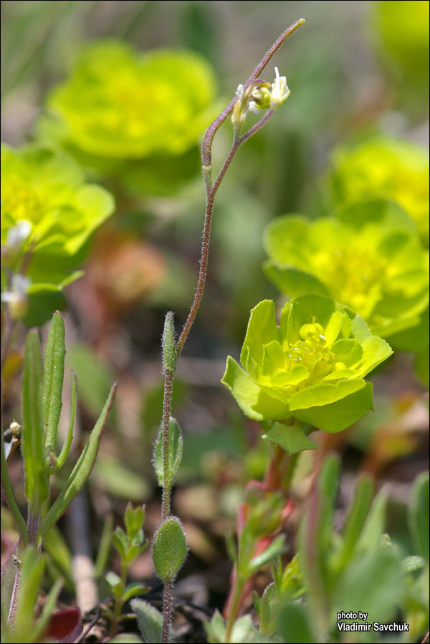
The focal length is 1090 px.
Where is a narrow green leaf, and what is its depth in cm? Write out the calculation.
Pixel: (34, 426)
Endpoints: (31, 330), (35, 513)
Size in the image = √((35 − 31)² + (513 − 330)²) = 183 px
Physical size ≈ 3.0 cm
Depth = focal length × physical size ÷ size in the image = 1090 × 3.0 ÷ 183 = 17.9 cm
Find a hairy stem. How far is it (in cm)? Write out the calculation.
Pixel: (204, 272)
Endpoints: (165, 641), (294, 23)
Size in the image = √((294 − 165)² + (641 − 23)²) = 631 px
Physical size ≈ 11.0 cm
Depth = focal length × physical size ÷ size in the image = 1090 × 11.0 ÷ 631 = 19.0 cm
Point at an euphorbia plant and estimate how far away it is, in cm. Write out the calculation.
Pixel: (305, 365)
Endpoints: (225, 373), (391, 352)
Size in the image = √((391 − 225)² + (373 − 352)²) = 167 px
Physical size ≈ 3.1 cm
Depth = focal length × physical size ÷ size in the image = 1090 × 3.1 ÷ 167 = 20.2 cm
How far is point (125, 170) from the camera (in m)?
0.300
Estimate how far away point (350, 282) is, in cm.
23.8
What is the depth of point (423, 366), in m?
0.240
